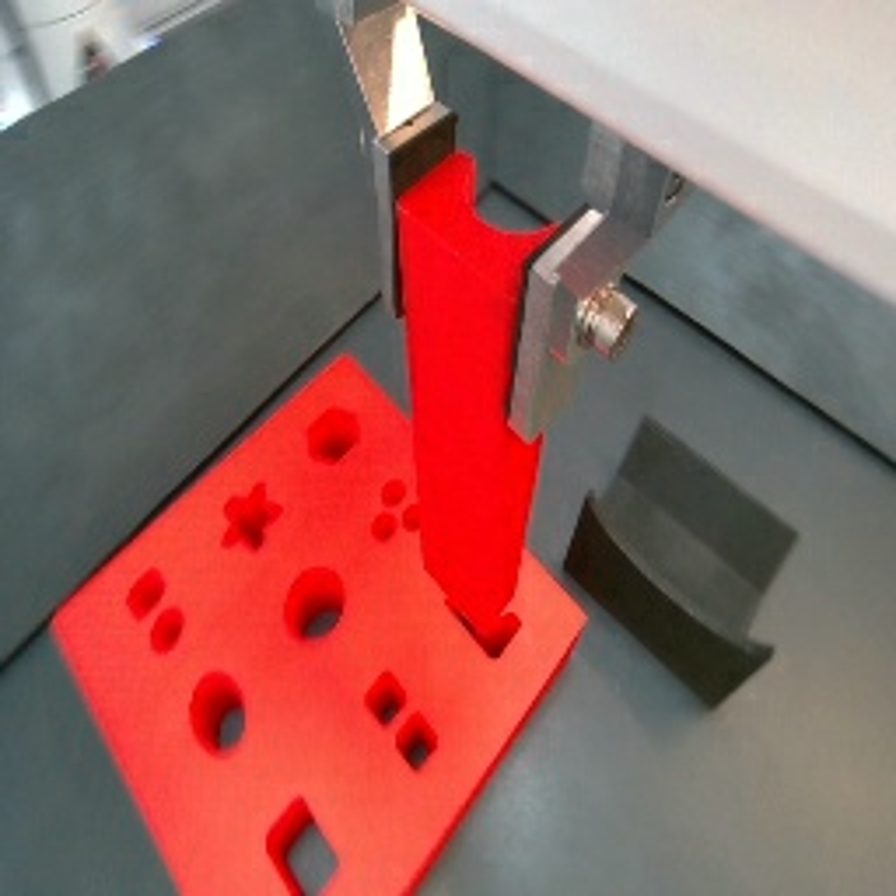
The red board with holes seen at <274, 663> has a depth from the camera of 12.3 inches.
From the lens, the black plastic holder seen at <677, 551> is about 15.5 inches away.
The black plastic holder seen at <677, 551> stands 2.5 inches high.
